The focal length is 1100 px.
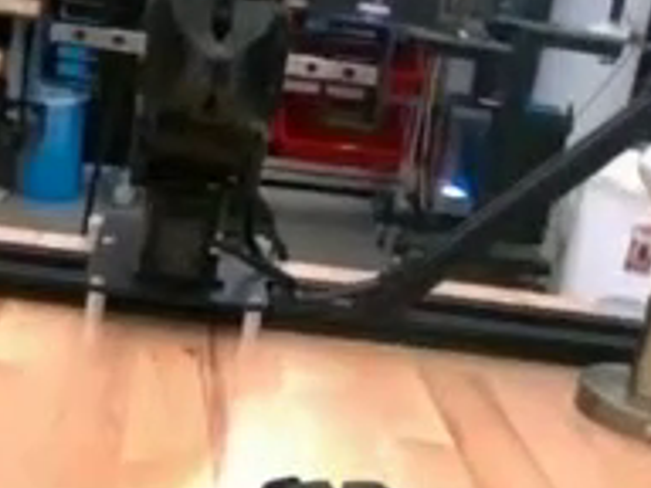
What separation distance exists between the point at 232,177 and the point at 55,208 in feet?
12.761

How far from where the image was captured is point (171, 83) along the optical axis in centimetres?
58.5

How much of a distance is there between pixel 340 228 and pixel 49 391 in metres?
4.054

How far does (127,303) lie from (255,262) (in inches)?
3.81

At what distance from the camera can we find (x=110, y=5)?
4.595m

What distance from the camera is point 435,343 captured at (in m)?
0.784

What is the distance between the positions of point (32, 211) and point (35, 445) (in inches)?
158.73

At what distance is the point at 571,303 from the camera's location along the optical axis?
89.5 cm

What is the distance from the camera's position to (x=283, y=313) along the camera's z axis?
766 mm

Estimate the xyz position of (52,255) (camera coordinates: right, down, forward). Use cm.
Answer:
(-19.9, 0.9, 78.7)

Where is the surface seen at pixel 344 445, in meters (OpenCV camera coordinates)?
(0.009, 0.110, 0.594)

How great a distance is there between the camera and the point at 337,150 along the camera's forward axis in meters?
4.658

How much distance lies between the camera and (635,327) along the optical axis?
852 mm

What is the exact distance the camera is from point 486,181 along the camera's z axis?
4315mm

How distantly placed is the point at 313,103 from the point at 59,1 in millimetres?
1110

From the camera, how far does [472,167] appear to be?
14.386ft

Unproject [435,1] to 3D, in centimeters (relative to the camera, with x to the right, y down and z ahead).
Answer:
(42.2, -94.6, 448.1)
